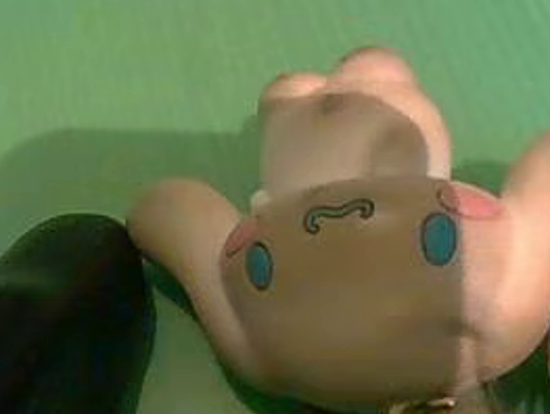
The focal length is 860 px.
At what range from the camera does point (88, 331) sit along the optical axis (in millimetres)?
84

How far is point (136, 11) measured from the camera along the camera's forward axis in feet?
0.405

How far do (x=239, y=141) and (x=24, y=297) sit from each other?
0.141 ft

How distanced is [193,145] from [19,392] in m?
0.051

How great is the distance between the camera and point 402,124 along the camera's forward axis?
0.320ft

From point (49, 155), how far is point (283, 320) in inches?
1.70

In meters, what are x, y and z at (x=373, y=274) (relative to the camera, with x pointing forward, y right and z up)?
(0.085, 0.010, -0.007)

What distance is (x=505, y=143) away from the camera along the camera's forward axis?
0.114 meters

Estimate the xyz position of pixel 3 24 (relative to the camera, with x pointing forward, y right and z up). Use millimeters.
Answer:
(123, -38, 26)

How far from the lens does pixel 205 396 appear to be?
0.100m

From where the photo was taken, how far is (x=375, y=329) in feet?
0.281

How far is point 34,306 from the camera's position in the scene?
7.9cm

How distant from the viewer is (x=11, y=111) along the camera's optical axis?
0.116 m

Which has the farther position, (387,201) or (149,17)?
(149,17)

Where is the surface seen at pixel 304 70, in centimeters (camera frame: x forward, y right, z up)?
(11.9, 0.4, 1.9)

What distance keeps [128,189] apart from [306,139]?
0.085 feet

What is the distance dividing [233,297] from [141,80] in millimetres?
40

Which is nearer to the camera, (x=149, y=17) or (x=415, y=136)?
(x=415, y=136)

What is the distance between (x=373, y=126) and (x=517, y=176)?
1.8 centimetres

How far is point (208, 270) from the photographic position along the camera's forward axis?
0.309 ft
